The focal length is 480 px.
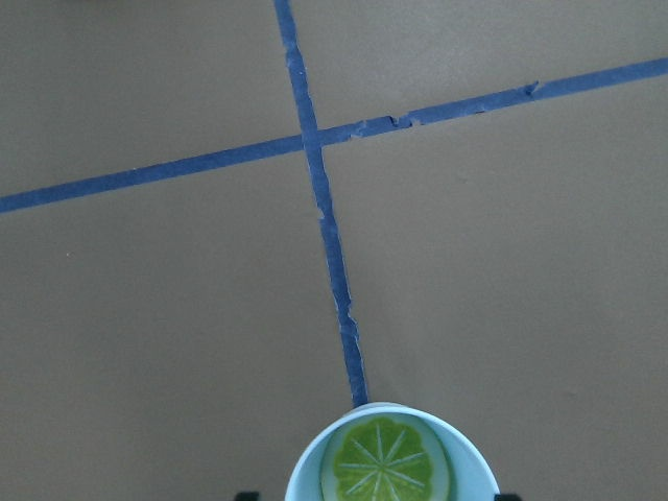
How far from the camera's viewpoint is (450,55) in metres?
0.28

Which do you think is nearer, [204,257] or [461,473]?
[461,473]

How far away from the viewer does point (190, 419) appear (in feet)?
0.85

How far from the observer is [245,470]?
253 mm

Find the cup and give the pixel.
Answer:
[301, 475]

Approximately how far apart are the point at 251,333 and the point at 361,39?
0.604 ft

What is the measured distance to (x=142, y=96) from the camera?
0.29 metres

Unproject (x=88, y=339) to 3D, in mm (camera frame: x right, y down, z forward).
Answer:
(-138, 51, 270)

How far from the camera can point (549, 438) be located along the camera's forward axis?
247 mm

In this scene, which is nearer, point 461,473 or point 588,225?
point 461,473

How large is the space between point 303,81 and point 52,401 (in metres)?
0.23

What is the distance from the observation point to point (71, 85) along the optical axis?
0.970 feet

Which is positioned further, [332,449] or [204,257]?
[204,257]

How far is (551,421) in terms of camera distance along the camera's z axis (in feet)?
0.81

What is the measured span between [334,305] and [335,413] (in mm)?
57

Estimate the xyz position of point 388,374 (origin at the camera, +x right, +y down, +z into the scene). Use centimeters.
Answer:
(2.8, 6.7, 25.7)

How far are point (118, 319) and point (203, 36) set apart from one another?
0.580 ft

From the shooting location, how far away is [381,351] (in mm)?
259
